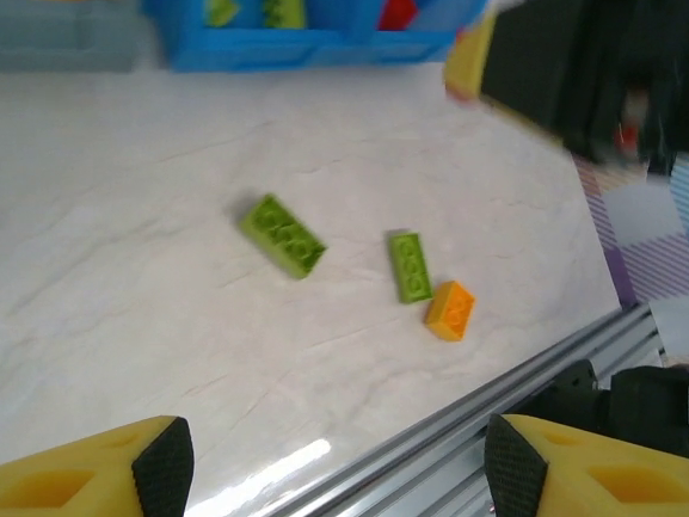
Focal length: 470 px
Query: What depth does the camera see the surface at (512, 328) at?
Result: About 511 millimetres.
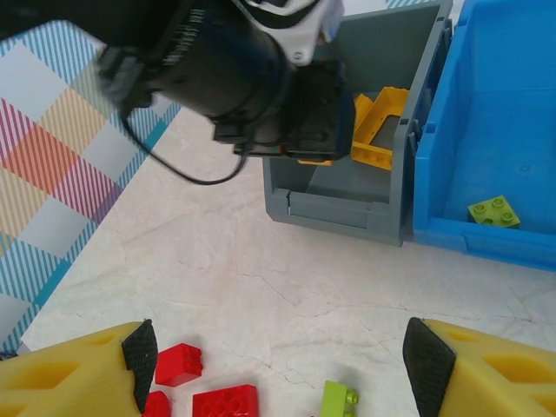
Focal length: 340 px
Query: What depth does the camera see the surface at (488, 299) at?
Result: About 297 millimetres.
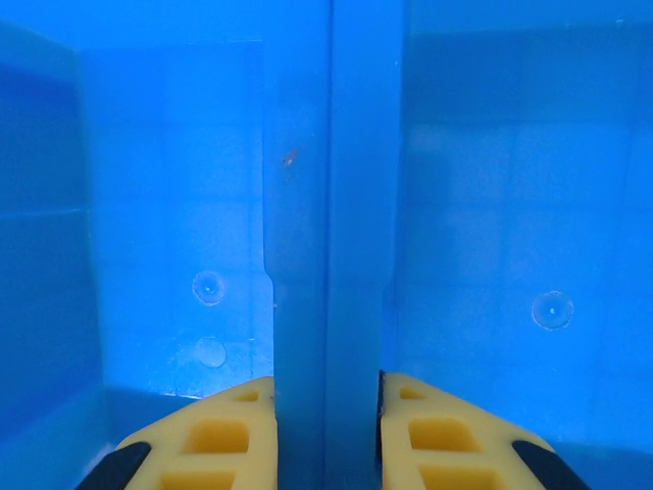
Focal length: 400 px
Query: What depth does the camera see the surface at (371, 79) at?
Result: About 79 millimetres.
